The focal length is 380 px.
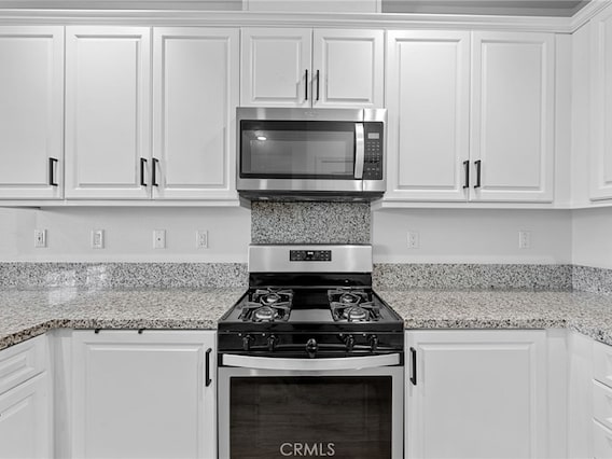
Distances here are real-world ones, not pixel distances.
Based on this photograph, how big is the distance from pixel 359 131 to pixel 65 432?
1.83 m

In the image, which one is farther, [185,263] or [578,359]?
[185,263]

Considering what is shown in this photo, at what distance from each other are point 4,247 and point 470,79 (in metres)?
2.83

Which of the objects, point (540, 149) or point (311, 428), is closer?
point (311, 428)

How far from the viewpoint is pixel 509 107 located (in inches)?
76.5

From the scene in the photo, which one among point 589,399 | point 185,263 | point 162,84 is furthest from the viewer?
point 185,263

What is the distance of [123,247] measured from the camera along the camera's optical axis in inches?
89.9

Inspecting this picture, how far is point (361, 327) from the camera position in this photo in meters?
1.54

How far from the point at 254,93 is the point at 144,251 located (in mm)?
1149

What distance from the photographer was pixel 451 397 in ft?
5.10

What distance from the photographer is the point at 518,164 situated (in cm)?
195

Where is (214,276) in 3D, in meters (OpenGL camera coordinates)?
(-0.55, -0.28, -2.26)

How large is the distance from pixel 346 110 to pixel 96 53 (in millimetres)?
1307

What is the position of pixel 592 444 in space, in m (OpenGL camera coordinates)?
(1.11, -0.84, -1.45)

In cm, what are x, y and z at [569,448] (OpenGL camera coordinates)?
(109, -91, -154)

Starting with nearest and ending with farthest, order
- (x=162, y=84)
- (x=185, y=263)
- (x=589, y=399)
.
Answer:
(x=589, y=399)
(x=162, y=84)
(x=185, y=263)

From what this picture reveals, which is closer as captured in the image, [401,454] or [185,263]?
[401,454]

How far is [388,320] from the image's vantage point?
158cm

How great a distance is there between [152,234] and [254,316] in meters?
1.03

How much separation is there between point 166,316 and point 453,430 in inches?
50.5

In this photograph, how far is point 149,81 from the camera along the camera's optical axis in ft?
6.32

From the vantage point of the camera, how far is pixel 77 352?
1559 millimetres

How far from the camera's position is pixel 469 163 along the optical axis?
193 cm
